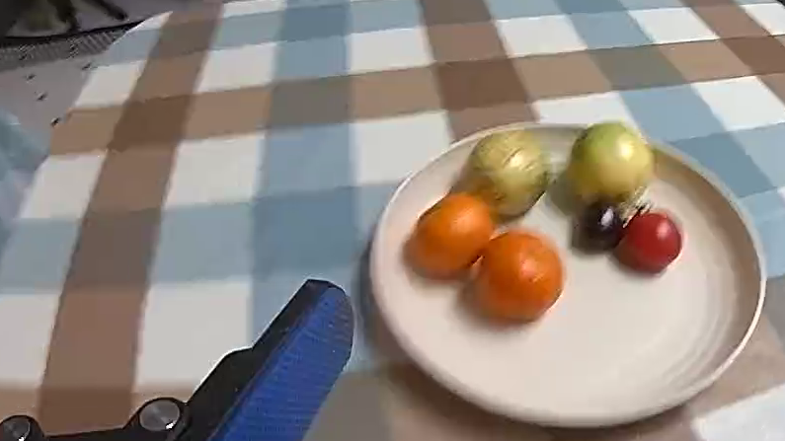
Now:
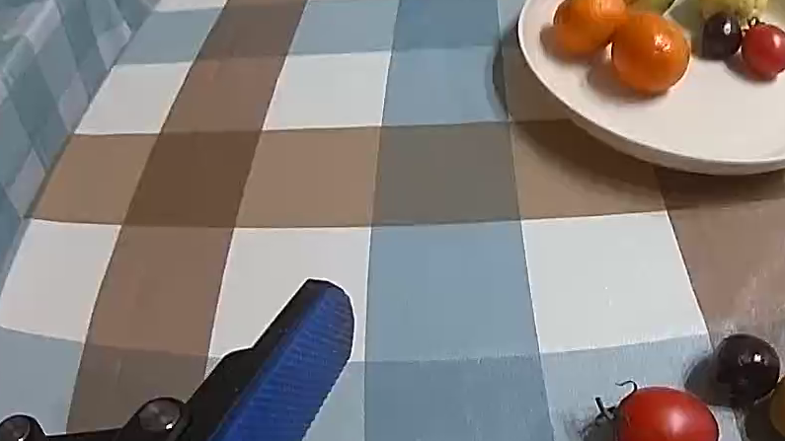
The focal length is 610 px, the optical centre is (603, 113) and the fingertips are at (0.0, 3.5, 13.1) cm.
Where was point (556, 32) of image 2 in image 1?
[417, 252]
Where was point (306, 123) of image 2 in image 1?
[173, 378]
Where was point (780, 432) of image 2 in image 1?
out of view
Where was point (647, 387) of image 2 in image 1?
out of view
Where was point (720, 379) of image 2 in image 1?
out of view
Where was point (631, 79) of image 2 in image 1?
[502, 308]
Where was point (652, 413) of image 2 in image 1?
out of view
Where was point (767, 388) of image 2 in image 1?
out of view
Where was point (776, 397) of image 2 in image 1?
out of view
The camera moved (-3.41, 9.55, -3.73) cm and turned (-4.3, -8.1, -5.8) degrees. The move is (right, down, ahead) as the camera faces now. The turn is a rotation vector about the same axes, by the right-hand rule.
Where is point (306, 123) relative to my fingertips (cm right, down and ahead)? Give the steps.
In image 1: (173, 378)
Lens distortion: too large to triangulate
Depth by eye ≈ 32.4 cm
Right of the camera ≈ -17.2 cm
Down from the camera ≈ 0.6 cm
Offset = (right, down, depth) - fingertips = (-17.2, 0.6, 32.4) - (0.0, 3.5, 13.1) = (-17.2, -2.9, 19.3) cm
Would closing now pinch that exact spot? no
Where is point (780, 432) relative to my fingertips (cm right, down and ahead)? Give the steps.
In image 1: out of view, so can't triangulate
Depth by eye ≈ 20.9 cm
Right of the camera ≈ 7.0 cm
Down from the camera ≈ 12.6 cm
Offset = (right, down, depth) - fingertips = (7.0, 12.6, 20.9) - (0.0, 3.5, 13.1) = (7.0, 9.1, 7.8) cm
Would closing now pinch that exact spot? no
